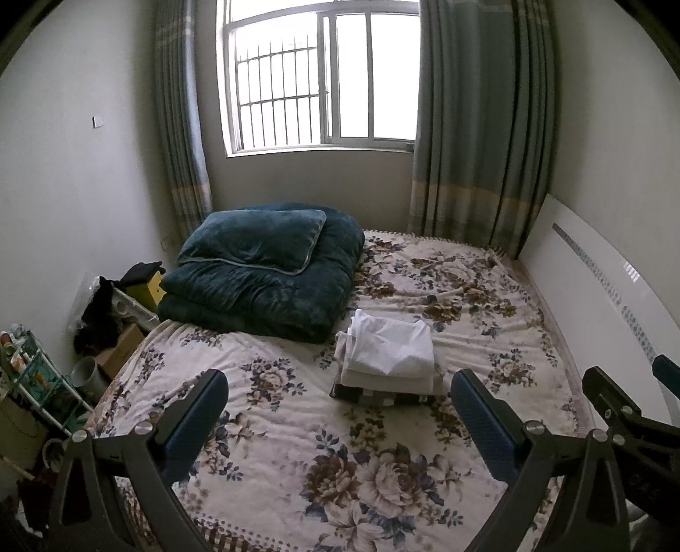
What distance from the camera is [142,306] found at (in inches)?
47.87

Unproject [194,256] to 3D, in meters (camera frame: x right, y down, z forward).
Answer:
(-0.594, -0.085, 0.980)

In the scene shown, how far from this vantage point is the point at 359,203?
1.546 m

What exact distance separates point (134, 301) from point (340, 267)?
115.8 centimetres

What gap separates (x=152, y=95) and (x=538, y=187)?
96.37 inches

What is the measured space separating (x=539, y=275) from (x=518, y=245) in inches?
11.83

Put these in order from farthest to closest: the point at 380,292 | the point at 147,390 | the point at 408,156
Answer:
the point at 408,156 → the point at 380,292 → the point at 147,390

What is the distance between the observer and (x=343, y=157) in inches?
56.06

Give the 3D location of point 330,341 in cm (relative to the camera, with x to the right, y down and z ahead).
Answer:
(-3.0, 20.4, 81.6)

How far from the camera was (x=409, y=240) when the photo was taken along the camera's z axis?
132.3 centimetres

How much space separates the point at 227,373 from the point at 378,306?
547mm

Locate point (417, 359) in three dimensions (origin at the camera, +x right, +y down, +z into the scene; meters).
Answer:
(0.172, 0.185, 0.559)

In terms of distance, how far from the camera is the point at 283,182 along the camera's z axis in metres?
1.570

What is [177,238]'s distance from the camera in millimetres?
1766

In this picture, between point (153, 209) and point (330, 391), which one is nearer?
point (330, 391)

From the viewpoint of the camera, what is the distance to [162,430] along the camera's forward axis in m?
0.071

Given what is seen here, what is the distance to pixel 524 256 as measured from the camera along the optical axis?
1.252 meters

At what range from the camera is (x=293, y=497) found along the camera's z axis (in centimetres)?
42.0

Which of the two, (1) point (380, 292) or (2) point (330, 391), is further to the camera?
(1) point (380, 292)

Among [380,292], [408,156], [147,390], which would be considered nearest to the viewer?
[147,390]

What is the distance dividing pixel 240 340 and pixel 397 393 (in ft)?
1.707

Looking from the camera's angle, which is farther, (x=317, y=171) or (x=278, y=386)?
(x=317, y=171)

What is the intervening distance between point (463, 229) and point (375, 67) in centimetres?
105.1
